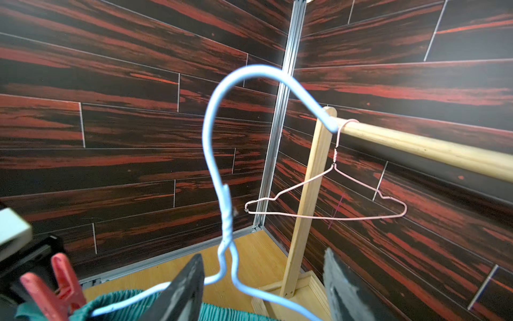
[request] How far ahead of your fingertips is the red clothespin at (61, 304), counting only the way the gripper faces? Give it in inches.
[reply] Close to 0.9 inches.
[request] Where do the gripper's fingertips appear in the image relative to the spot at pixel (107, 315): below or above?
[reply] In the image, the gripper's fingertips are above the spot at pixel (107, 315).
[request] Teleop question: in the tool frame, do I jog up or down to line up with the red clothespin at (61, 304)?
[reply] The gripper should go down.
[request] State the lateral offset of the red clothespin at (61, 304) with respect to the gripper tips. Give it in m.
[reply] Maybe 0.171 meters to the left.
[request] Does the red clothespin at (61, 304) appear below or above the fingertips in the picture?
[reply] In the picture, the red clothespin at (61, 304) is below the fingertips.
